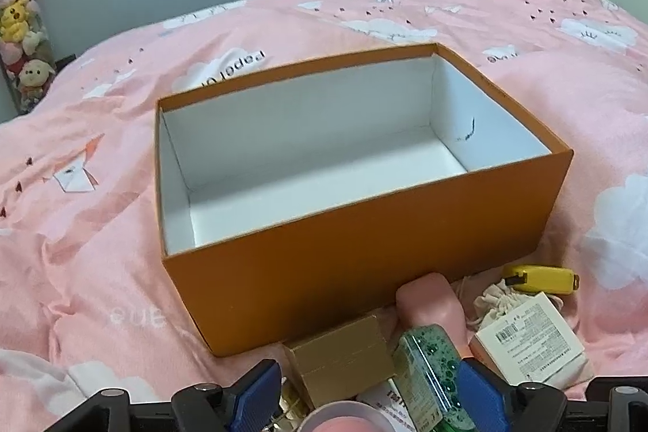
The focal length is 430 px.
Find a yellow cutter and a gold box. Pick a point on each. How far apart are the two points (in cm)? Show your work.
Yellow cutter: at (541, 278), depth ≈ 31.7 cm
Gold box: at (339, 361), depth ≈ 26.4 cm
Difference in the image plane ≈ 16.1 cm
Depth difference = 31.7 - 26.4 = 5.3 cm
Total distance = sqrt(difference in the image plane^2 + depth difference^2) = sqrt(16.1^2 + 5.3^2) = 16.9 cm
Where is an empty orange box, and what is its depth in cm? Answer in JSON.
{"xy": [366, 278], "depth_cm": 30.4}
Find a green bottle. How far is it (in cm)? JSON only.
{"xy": [432, 387], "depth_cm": 25.3}
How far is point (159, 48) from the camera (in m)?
0.71
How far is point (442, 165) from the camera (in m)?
0.46
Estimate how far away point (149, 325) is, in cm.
29.2
